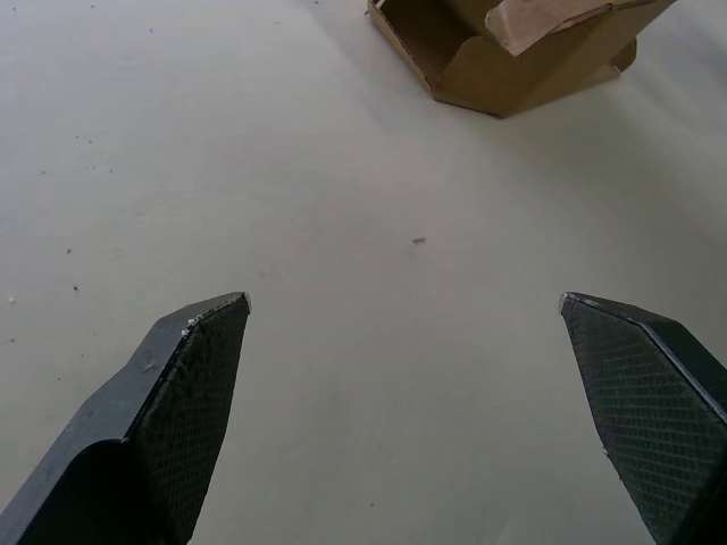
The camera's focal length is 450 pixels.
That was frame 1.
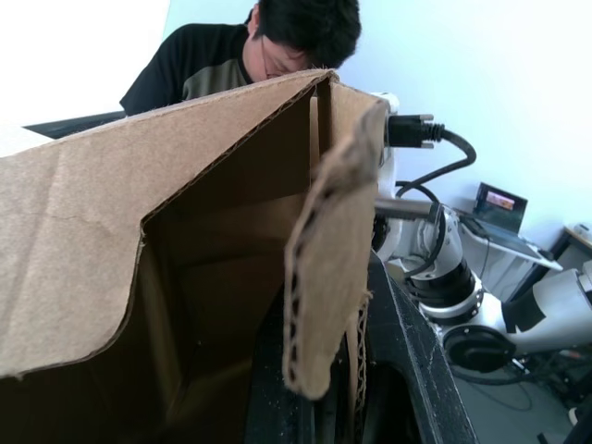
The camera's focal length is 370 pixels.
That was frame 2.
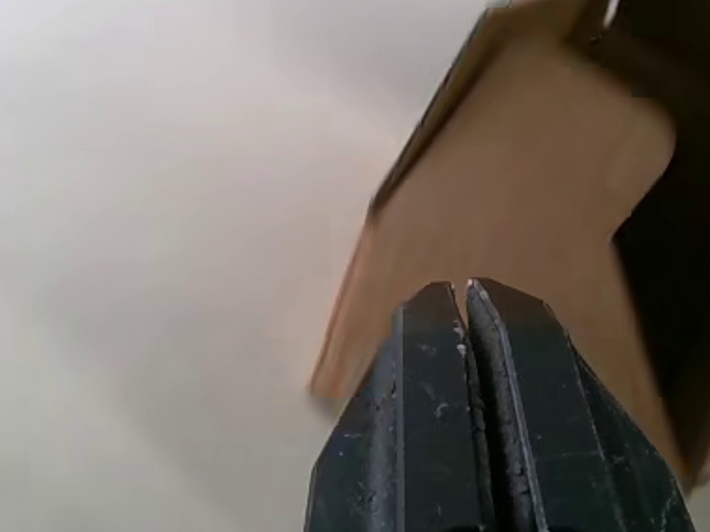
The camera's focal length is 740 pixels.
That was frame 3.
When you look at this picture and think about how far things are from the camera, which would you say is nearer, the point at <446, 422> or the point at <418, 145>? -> the point at <446, 422>
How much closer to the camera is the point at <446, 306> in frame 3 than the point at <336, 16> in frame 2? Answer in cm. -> 65.7 cm
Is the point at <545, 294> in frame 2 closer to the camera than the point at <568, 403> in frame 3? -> no
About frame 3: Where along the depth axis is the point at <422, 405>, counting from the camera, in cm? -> ~6.6 cm
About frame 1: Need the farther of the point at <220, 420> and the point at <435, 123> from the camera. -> the point at <435, 123>
